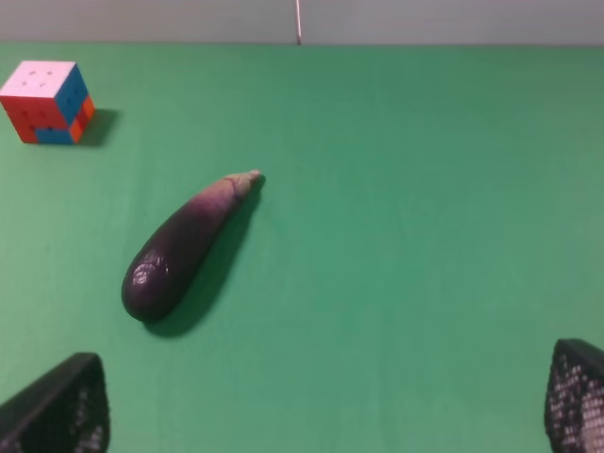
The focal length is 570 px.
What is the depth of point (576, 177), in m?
0.489
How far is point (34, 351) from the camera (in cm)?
40.1
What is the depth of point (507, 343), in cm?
38.6
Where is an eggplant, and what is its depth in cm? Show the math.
Pixel: (180, 256)
Edge pixels: (163, 222), (208, 252)
Size in pixels = sqrt((208 - 163)^2 + (252 - 222)^2) = 54 px
Real size ≈ 4.1 cm
Depth = focal length * real size / size in pixels = 570 * 4.1 / 54 = 43.3 cm
